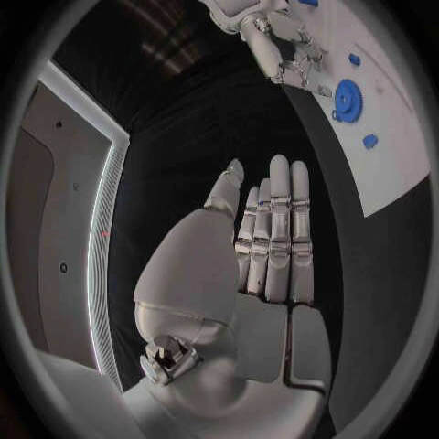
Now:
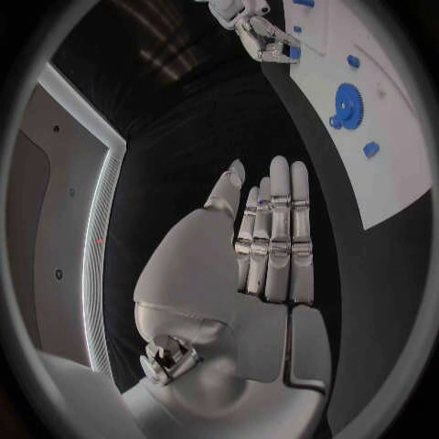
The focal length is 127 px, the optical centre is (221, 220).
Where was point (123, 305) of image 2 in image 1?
[128, 296]
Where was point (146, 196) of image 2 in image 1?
[150, 188]
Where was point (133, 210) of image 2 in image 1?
[137, 203]
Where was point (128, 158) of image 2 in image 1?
[131, 151]
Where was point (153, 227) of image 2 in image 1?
[157, 218]
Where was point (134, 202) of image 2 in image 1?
[139, 195]
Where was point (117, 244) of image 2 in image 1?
[121, 237]
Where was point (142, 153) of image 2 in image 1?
[145, 146]
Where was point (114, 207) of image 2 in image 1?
[118, 200]
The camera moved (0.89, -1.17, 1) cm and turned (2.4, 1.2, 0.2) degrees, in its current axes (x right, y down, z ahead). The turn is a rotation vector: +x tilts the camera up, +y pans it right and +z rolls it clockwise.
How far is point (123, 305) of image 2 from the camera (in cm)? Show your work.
In image 1: (128, 296)
Lens distortion: too large to triangulate
Depth ≈ 74.2 cm
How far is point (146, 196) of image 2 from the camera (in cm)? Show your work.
In image 1: (150, 188)
Lens distortion: too large to triangulate
Depth ≈ 94.0 cm
